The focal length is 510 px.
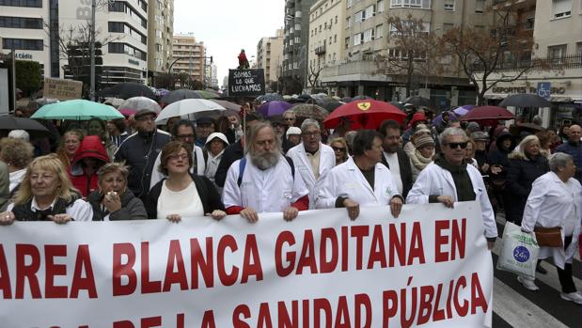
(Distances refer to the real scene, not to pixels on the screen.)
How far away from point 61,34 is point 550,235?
234ft

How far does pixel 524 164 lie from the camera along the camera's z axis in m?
6.88

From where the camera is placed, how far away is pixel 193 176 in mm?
4016

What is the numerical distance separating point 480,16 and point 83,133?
5027 centimetres

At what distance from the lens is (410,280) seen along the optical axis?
3.88 meters

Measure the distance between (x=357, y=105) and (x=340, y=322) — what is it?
4321mm

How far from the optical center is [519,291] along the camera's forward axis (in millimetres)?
5824

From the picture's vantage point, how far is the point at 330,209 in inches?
151

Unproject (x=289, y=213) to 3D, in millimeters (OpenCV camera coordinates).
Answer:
(-13, 357, 3676)

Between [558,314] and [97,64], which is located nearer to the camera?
[558,314]

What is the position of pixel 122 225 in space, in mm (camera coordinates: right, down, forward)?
(-1114, 405, 3396)

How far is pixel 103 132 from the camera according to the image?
7.34 meters

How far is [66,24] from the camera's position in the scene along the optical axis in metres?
69.6

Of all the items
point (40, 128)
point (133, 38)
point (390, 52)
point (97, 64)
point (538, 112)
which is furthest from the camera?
point (133, 38)

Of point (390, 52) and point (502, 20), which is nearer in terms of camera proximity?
point (502, 20)

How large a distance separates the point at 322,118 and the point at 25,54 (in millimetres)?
68359

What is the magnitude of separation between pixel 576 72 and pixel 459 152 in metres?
25.4

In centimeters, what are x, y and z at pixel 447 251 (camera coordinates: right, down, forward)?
(123, 69, 404)

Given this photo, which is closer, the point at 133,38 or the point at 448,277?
the point at 448,277

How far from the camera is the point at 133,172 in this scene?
17.8 ft

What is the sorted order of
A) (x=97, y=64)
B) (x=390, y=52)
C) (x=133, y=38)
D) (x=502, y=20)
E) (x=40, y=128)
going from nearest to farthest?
(x=40, y=128) → (x=97, y=64) → (x=502, y=20) → (x=390, y=52) → (x=133, y=38)

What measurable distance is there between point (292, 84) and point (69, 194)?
75109 millimetres

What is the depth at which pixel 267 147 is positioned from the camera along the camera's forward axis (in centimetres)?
425
